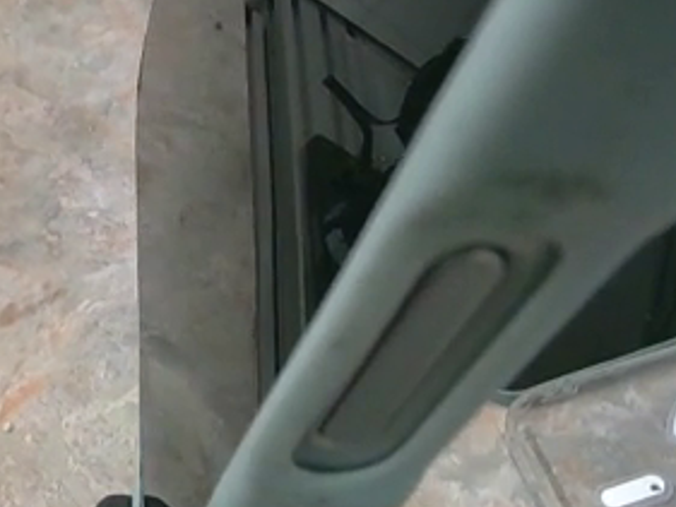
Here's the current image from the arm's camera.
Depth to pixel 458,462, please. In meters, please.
0.313 meters
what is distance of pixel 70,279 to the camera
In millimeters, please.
379 millimeters
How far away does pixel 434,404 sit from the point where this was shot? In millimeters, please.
64 millimeters
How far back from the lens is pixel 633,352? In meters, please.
0.326 meters
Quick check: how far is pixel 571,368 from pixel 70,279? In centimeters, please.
19.4 centimeters
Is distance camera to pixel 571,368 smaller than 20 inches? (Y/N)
Y
